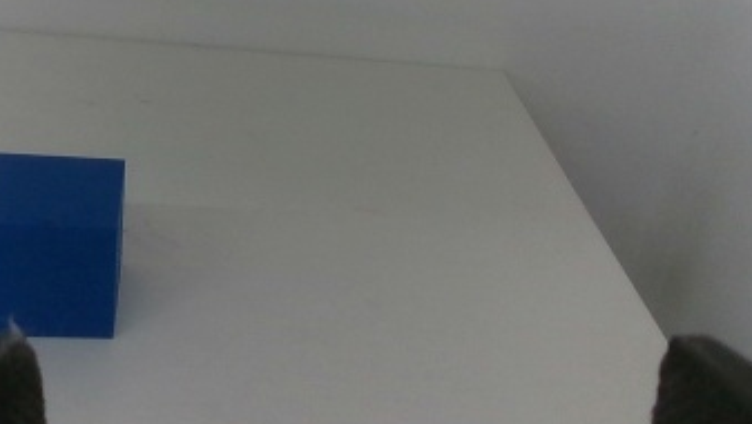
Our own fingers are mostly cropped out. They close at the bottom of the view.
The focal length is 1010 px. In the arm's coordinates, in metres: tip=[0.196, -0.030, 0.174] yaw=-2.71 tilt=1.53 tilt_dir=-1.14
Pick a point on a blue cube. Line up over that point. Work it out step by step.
Blue cube: at (45, 222)
Going straight down, the gripper lands: below the picture
Offset right in the picture ≈ -0.088 m
Offset up in the picture ≈ 0.223 m
Picture right, in the arm's axes = (cos(yaw), sin(yaw)) = (cos(-2.71), sin(-2.71)) = (-0.908, -0.418)
Picture up, in the arm's axes = (-sin(yaw), cos(yaw)) = (0.418, -0.908)
Move = offset right × picture right + offset up × picture up = -0.088 × (-0.908, -0.418) + 0.223 × (0.418, -0.908) = (0.173, -0.166) m
Goal = tip + move = (0.196, -0.030) + (0.173, -0.166) = (0.369, -0.196) m
Distance to move = √(0.173² + (-0.166)²) = 0.240 m
Lined up already (within 0.02 m)? 0.240 ≥ 0.02, so no
